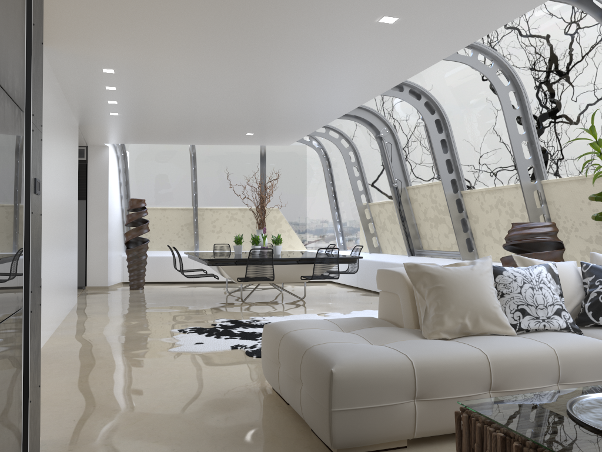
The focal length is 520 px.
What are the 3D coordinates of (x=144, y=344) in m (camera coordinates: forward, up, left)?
(5.25, -1.19, 1.58)

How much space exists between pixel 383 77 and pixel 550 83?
1.80 meters

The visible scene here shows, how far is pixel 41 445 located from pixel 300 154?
9527mm

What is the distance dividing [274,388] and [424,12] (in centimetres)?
313

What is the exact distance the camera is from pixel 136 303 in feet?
27.5

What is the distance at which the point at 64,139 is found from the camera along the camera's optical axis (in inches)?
268

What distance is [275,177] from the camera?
11918 millimetres

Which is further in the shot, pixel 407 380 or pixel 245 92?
pixel 245 92

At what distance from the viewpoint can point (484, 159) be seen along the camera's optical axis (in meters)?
6.98

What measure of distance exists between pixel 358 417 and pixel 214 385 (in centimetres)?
159

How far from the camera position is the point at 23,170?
207 cm

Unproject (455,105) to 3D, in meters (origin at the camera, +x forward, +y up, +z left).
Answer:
(7.15, 1.66, -2.12)

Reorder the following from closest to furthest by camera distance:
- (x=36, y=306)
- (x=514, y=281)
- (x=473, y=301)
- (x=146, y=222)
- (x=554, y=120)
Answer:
(x=36, y=306)
(x=473, y=301)
(x=514, y=281)
(x=554, y=120)
(x=146, y=222)

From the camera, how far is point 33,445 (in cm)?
232

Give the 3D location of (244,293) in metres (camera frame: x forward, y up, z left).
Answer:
(9.72, -1.27, 1.05)

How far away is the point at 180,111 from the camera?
7.61m

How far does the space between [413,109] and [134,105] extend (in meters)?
4.09

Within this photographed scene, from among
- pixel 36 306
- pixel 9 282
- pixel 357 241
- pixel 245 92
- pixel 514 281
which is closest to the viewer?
pixel 9 282

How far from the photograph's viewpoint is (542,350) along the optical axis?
9.65 ft

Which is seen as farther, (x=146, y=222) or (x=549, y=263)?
(x=146, y=222)

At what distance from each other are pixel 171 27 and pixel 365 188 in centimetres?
651

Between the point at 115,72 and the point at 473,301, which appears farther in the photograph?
the point at 115,72

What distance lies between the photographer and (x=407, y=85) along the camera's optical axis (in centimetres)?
733
